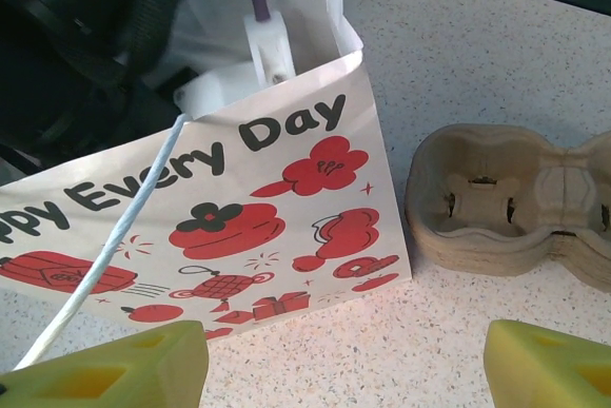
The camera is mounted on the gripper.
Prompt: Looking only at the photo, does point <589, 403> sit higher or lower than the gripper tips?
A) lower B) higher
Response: A)

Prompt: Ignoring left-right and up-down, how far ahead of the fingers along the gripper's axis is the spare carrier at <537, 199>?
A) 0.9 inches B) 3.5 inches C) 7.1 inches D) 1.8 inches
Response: C)

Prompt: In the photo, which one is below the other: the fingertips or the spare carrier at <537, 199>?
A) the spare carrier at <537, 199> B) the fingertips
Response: B)

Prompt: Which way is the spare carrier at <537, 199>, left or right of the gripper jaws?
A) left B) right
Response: B)

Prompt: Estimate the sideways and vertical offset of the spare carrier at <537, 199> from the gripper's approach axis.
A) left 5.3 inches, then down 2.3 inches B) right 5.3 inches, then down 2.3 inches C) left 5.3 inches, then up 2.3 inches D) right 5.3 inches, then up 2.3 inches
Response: B)

